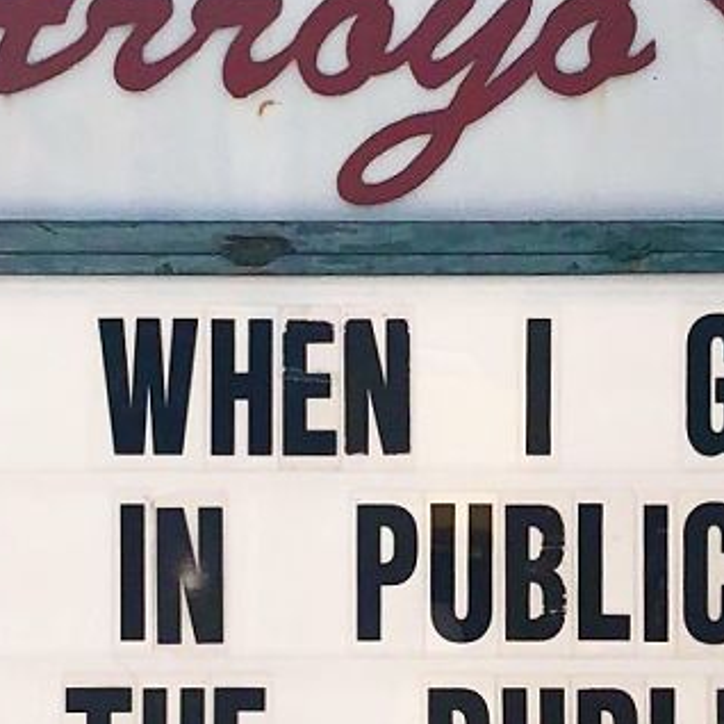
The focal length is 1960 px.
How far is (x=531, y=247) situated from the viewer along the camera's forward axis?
175 inches

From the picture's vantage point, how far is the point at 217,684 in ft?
14.3

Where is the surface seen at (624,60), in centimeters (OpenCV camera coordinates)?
(59, -68, 447)

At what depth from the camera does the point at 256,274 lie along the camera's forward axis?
439 centimetres

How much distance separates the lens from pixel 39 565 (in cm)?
434

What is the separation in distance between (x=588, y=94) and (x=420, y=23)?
1.35 ft

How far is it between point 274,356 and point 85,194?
0.56m

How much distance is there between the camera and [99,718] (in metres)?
4.35

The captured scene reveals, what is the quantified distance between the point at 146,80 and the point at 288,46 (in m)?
0.33

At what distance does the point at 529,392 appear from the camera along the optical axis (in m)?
4.43

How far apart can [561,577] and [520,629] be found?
15 centimetres

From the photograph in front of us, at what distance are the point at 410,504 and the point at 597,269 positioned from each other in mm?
673

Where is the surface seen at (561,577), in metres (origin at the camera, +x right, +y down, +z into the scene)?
(0.45, 0.48, 4.42)

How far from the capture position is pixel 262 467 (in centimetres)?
438

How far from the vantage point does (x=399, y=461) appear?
4.39 meters

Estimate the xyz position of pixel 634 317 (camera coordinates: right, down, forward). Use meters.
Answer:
(0.61, -0.10, 4.45)

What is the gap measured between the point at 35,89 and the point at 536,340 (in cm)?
126

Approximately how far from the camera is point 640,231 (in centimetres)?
445
